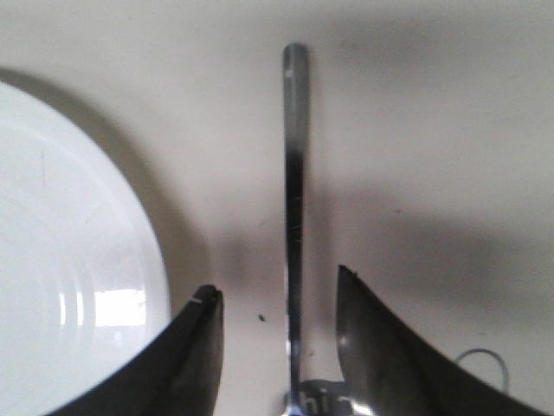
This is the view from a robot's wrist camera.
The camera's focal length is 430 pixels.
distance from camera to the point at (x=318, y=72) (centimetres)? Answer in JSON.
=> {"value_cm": 16.9}
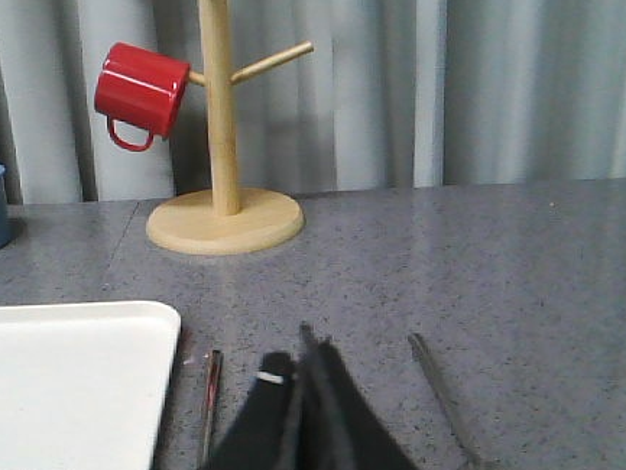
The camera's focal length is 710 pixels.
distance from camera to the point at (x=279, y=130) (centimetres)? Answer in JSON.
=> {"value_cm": 76.7}
